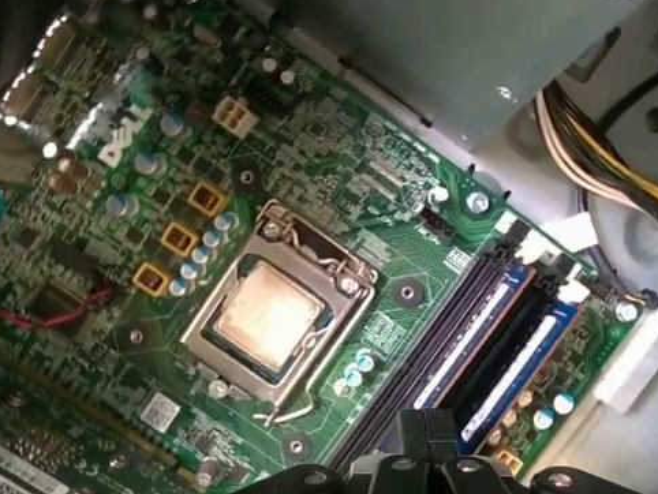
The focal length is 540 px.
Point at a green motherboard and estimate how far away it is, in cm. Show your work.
Position in the image: (212, 161)
Edges: (8, 189), (344, 437)
Size in the image = sqrt((344 - 8)^2 + (437 - 189)^2) = 418 px
Physical size: about 16.0 cm
Depth = focal length * physical size / size in the image = 540 * 16.0 / 418 = 20.7 cm
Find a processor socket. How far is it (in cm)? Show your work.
Position in the image: (291, 298)
Edges: (231, 383), (329, 237)
Size in the image = sqrt((329 - 231)^2 + (383 - 237)^2) = 176 px
Physical size: about 6.7 cm
Depth = focal length * physical size / size in the image = 540 * 6.7 / 176 = 20.6 cm
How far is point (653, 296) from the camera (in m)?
0.210
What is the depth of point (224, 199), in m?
0.203
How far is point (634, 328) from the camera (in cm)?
21.9
